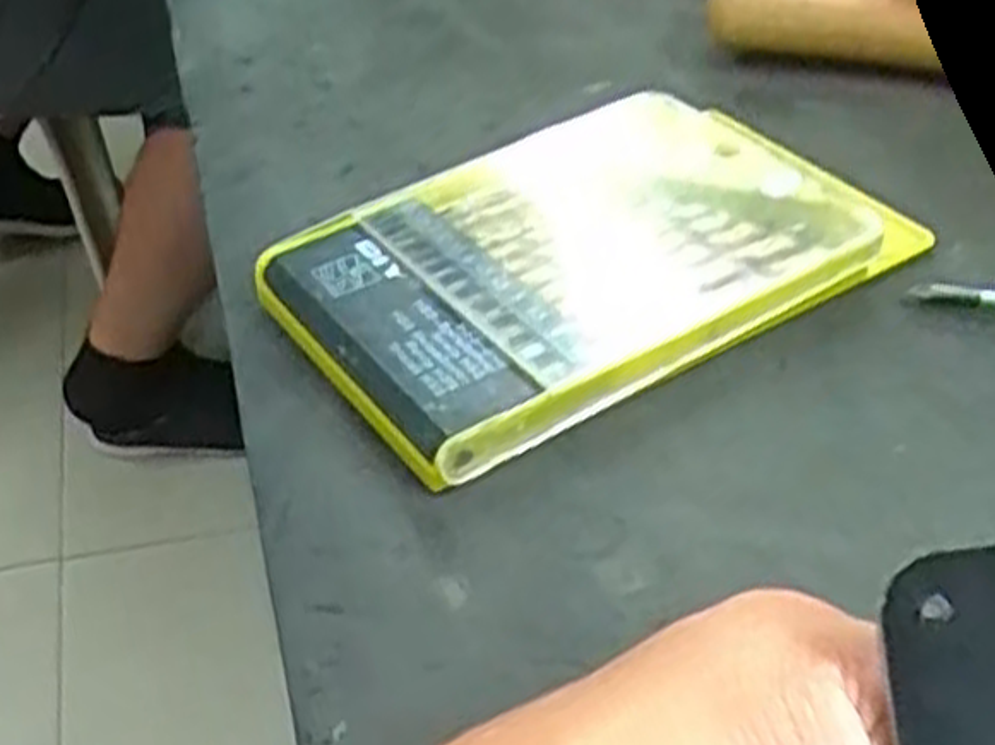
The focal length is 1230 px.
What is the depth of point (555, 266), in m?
0.257
